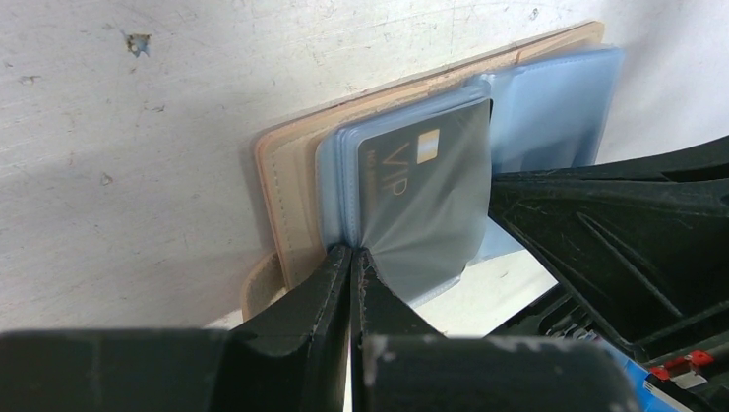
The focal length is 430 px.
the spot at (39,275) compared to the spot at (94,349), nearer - the spot at (94,349)
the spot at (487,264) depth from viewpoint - 9 inches
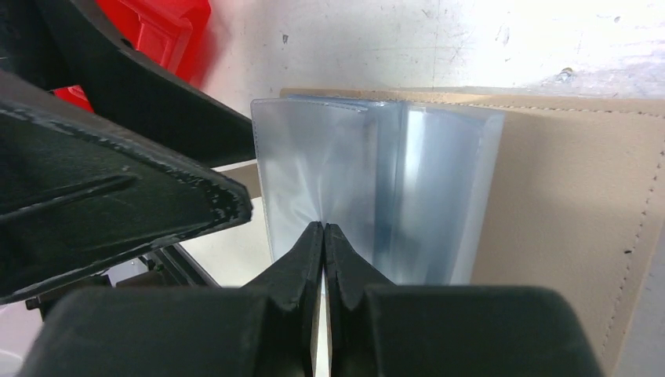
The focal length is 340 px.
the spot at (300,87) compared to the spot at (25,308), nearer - the spot at (300,87)
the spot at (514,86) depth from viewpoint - 4 inches
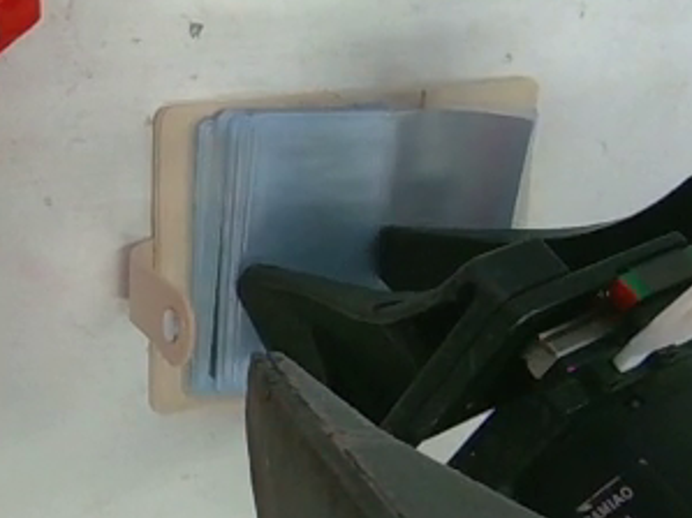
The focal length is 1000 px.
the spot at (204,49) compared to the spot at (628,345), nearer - the spot at (628,345)
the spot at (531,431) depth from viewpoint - 10 inches
